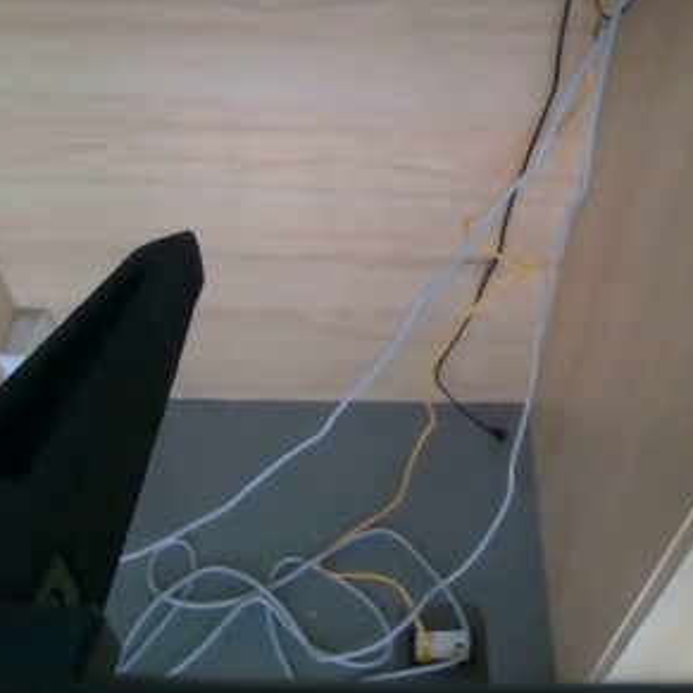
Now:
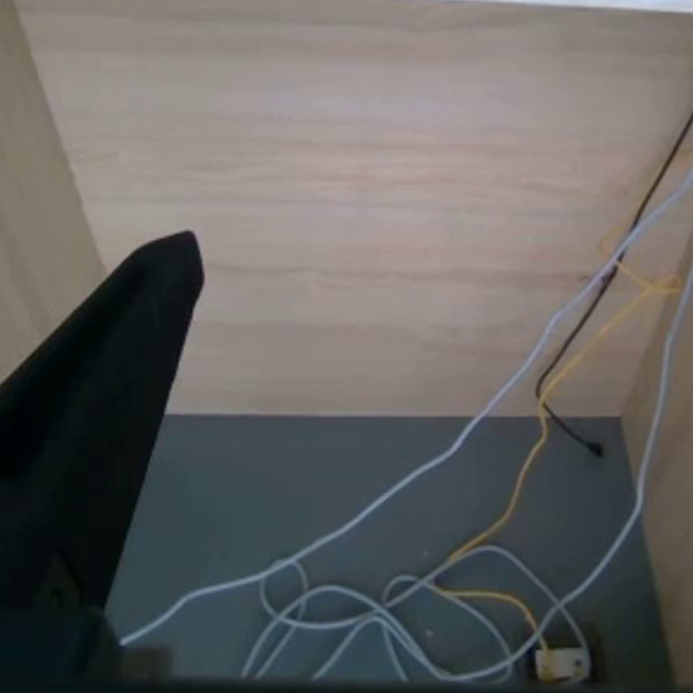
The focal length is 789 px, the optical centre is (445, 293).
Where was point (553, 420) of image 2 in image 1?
[452, 405]
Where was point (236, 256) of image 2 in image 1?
[115, 238]
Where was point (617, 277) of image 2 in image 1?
[497, 261]
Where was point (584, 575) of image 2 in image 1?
[473, 559]
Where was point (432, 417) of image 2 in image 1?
[334, 402]
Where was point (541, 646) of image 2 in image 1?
[418, 627]
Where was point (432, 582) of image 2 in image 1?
[319, 563]
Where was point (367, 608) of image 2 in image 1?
[251, 588]
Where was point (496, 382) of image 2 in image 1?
[396, 366]
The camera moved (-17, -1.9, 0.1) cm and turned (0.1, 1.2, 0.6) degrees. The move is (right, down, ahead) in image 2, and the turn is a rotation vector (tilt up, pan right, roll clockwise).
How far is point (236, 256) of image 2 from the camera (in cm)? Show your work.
Same point in image 1: (115, 238)
Lens distortion: small
Corrected for the turn = (115, 238) rotated by (-0.1, -1.2, -0.6) degrees = (95, 242)
Shift in x = 95 - 236 = -141 px
Pixels from centre = 95 - 445 = -350 px
Depth = (focal length * move right - pixels from centre * move ahead) / shift = (789 * (-17) - (-350) * 0.1) / (-141) = (-13413 - (-35)) / (-141) = -13378 / (-141) = 94.9 cm
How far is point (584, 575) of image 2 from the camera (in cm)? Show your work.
Same point in image 1: (473, 559)
Lens distortion: small
Corrected for the turn = (473, 559) rotated by (-0.1, -1.2, -0.6) degrees = (459, 560)
Shift in x = 459 - 584 = -125 px
Pixels from centre = 459 - 445 = 14 px
Depth = (focal length * move right - pixels from centre * move ahead) / shift = (789 * (-17) - 14 * 0.1) / (-125) = (-13413 - 1.4) / (-125) = -13414.4 / (-125) = 107.3 cm
